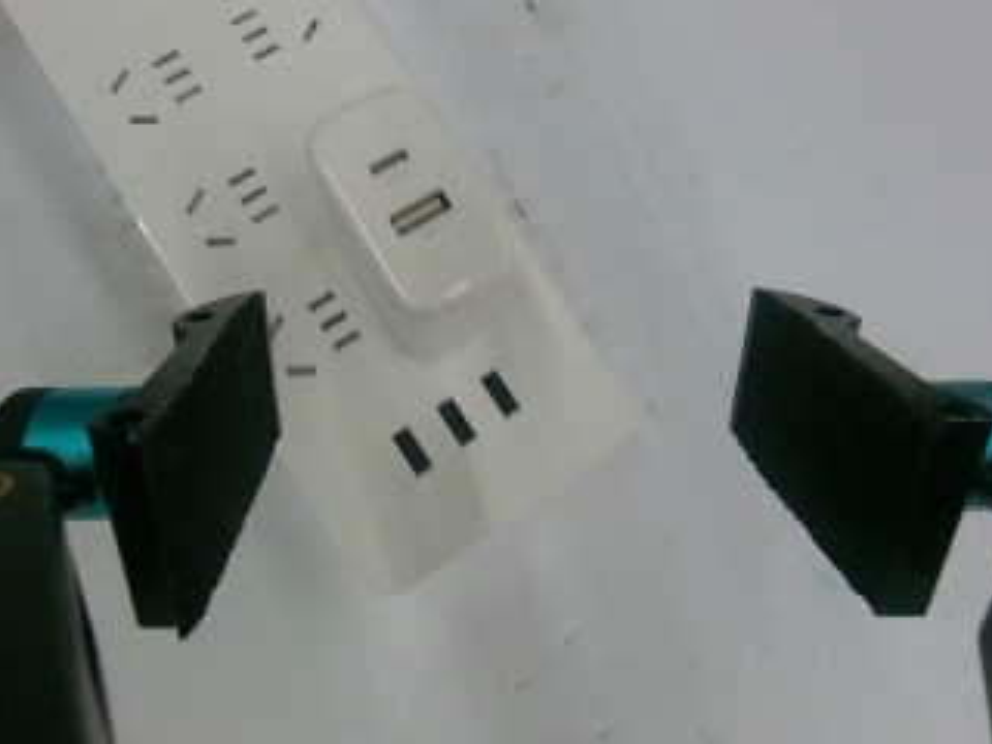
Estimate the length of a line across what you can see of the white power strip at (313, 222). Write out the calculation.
Physical span ≈ 8.3 cm
Edges: (195, 302), (445, 134)
Span in the image = √((445 − 195)² + (302 − 134)²) = 301 px
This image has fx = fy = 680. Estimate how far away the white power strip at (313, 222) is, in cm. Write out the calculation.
Depth = focal length × physical span / span in the image = 680 × 8.3 / 301 = 18.8 cm
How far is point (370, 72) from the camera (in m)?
0.193
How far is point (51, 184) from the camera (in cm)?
21.2
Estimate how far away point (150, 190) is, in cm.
18.4
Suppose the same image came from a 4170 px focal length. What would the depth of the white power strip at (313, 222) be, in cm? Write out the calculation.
Depth = focal length × physical span / span in the image = 4170 × 8.3 / 301 = 115.0 cm
